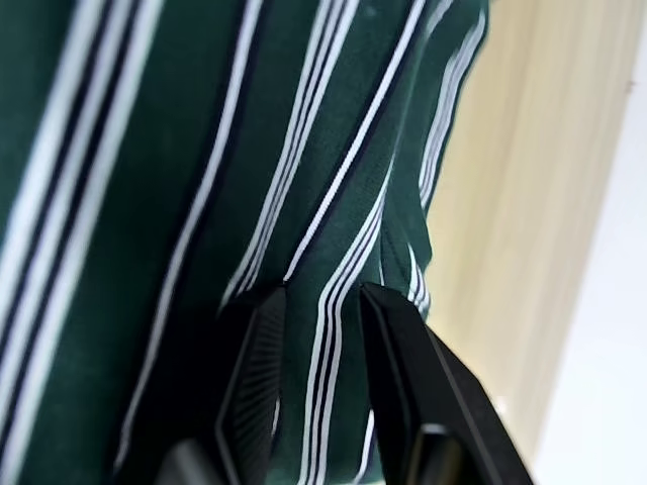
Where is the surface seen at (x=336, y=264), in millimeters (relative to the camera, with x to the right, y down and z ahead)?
(5, 1, 106)

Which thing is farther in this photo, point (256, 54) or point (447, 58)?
point (447, 58)

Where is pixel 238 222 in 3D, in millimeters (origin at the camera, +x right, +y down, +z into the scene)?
(-22, -10, 79)

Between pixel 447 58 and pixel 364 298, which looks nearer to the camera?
pixel 364 298

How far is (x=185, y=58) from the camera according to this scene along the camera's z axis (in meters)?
0.061

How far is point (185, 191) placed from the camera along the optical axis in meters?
0.068

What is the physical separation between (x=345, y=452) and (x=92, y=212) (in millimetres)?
115

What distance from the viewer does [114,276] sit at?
6.2 cm

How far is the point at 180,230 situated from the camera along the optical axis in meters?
0.069

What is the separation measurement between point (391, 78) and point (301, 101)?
3.6cm

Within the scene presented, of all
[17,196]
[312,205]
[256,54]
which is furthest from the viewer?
[312,205]

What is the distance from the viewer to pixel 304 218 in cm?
9.6

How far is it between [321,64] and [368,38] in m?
0.018

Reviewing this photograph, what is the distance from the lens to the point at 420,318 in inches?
2.87

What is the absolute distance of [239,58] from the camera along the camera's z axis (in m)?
0.068

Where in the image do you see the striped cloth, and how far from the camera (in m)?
[152, 152], 0.062 m

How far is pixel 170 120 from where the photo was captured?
0.204 feet
